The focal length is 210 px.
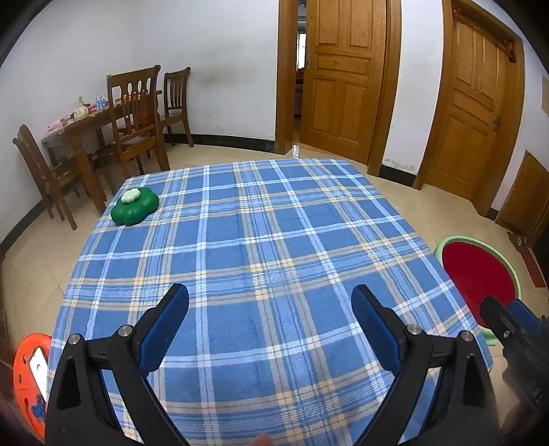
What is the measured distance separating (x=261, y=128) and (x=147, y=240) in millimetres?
1810

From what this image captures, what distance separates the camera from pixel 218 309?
0.202 metres

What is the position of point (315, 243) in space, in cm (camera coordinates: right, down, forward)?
(5.8, 2.2, 27.6)

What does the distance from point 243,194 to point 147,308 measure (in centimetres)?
24.3

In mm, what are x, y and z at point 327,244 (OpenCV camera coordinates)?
(74, 23, 275)

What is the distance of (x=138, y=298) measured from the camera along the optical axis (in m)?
0.202

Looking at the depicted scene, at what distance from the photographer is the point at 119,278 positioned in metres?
0.219

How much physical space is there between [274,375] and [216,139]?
2247mm

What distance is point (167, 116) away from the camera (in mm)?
1945

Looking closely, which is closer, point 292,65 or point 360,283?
point 360,283

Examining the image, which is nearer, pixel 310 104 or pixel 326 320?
pixel 326 320

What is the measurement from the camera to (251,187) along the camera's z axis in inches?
15.11

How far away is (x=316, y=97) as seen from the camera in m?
1.755

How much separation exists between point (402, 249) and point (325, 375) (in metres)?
0.208

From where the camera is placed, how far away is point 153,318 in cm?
7.4

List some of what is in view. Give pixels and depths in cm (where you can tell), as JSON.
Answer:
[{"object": "orange perforated stool", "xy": [28, 374]}, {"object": "blue plaid tablecloth", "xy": [246, 247], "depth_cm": 27.0}]

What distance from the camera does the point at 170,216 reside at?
0.316 metres

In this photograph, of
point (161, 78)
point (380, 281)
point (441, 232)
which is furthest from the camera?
point (161, 78)
